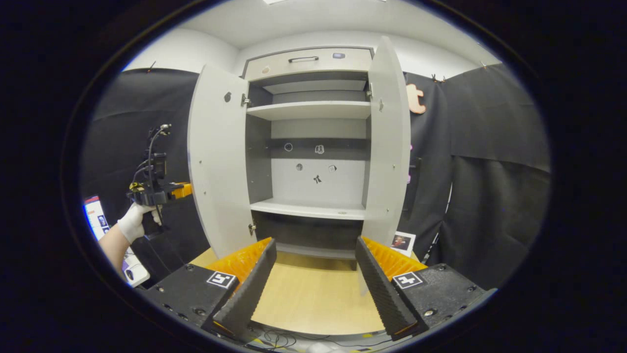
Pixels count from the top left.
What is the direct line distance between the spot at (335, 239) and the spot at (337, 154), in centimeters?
34.7
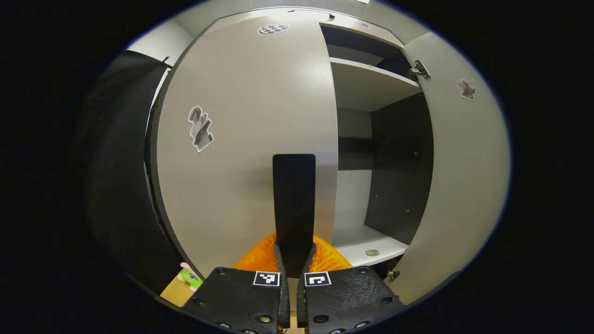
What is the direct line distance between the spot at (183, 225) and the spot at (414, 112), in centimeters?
50.1
